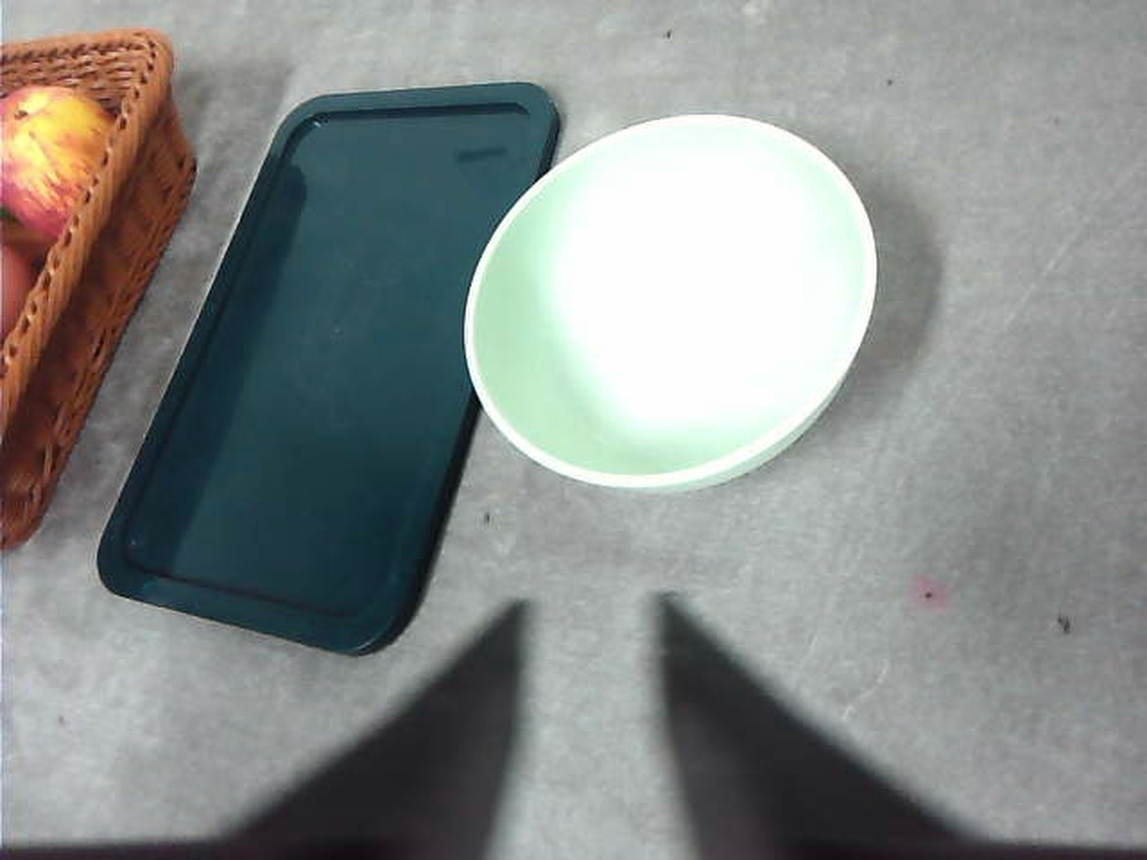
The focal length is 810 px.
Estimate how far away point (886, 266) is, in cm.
30.2
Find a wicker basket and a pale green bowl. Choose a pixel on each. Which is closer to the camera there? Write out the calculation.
Wicker basket: pixel (97, 269), depth ≈ 38.9 cm
Pale green bowl: pixel (671, 303), depth ≈ 32.8 cm
Comparison: 32.8 < 38.9
Answer: pale green bowl
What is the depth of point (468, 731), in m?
0.084
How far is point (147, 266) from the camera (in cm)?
42.2
